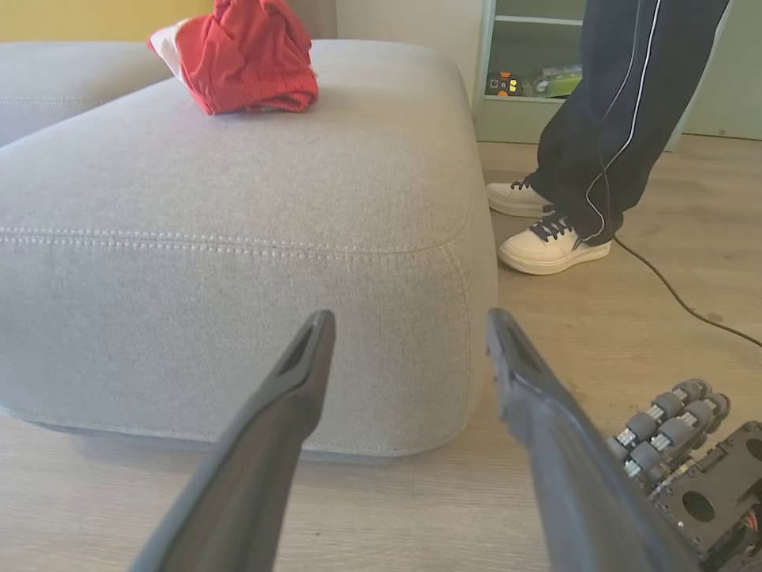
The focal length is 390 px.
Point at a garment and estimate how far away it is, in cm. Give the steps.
Location: (235, 50)
Opposite edges: (163, 59), (307, 53)
Apparent size = sqrt((307 - 163)^2 + (59 - 53)^2) = 144 px
True size ≈ 13.7 cm
Depth = focal length * true size / apparent size = 390 * 13.7 / 144 = 37.1 cm
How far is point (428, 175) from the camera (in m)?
0.358
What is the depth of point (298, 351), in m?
0.092
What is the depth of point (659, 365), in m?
0.658
